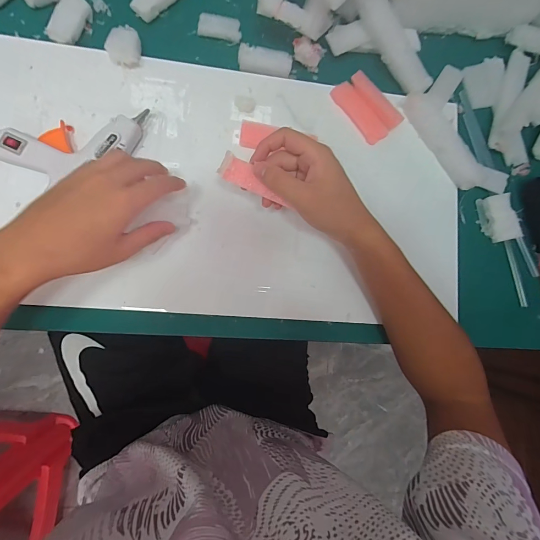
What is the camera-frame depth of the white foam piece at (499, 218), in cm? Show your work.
Opposite edges: (491, 195), (504, 241)
True size parallel to the image plane ≈ 6.2 cm
Size in pixels = sqrt((504 - 491)^2 + (241 - 195)^2) = 48 px
Focal length ≈ 310 px
Distance from the camera = focal length * true size / size in pixels = 310 * 6.2 / 48 = 40.0 cm
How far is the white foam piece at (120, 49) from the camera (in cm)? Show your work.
Opposite edges: (125, 26), (125, 67)
True size parallel to the image plane ≈ 4.8 cm
Size in pixels = 67 - 26 = 41 px
Distance from the camera = focal length * true size / size in pixels = 310 * 4.8 / 41 = 36.3 cm
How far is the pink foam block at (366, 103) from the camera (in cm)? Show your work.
Opposite edges: (344, 82), (387, 135)
True size parallel to the image plane ≈ 8.6 cm
Size in pixels = sqrt((387 - 344)^2 + (135 - 82)^2) = 68 px
Distance from the camera = focal length * true size / size in pixels = 310 * 8.6 / 68 = 39.2 cm
